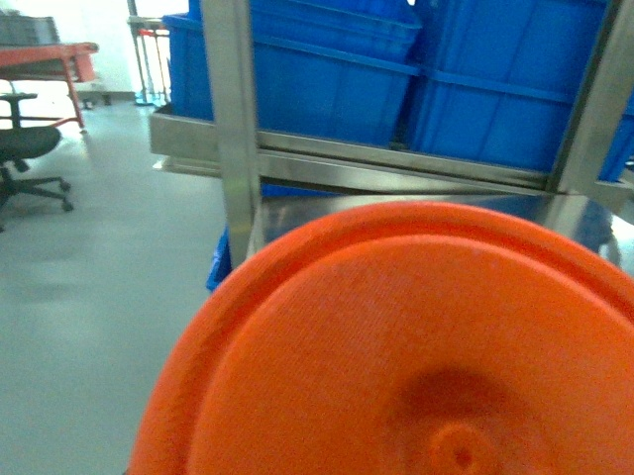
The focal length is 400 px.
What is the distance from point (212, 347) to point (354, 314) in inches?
1.23

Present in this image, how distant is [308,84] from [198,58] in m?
0.202

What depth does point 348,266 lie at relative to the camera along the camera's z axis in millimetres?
88

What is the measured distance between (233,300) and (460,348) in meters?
0.051

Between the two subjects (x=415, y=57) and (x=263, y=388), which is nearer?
(x=263, y=388)

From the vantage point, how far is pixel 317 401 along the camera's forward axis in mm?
85

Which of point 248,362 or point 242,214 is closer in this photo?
point 248,362

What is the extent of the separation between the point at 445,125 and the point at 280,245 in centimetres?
75.8

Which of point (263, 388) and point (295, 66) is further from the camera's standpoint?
point (295, 66)

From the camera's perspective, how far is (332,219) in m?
0.096

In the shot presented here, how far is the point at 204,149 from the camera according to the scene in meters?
0.720

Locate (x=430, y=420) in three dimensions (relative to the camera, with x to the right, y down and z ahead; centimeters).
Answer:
(2.4, 3.9, 8.9)

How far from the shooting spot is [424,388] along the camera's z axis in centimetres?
9.0

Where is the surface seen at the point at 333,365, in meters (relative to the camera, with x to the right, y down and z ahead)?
(0.002, 0.026, 0.087)

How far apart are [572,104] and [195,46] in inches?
27.35

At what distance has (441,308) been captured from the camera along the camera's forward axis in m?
0.088

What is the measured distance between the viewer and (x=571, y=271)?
0.091m

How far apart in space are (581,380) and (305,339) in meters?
0.059

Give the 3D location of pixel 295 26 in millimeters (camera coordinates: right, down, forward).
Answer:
(-51, -400, 719)

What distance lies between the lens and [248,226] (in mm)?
747

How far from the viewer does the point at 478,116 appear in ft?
2.498
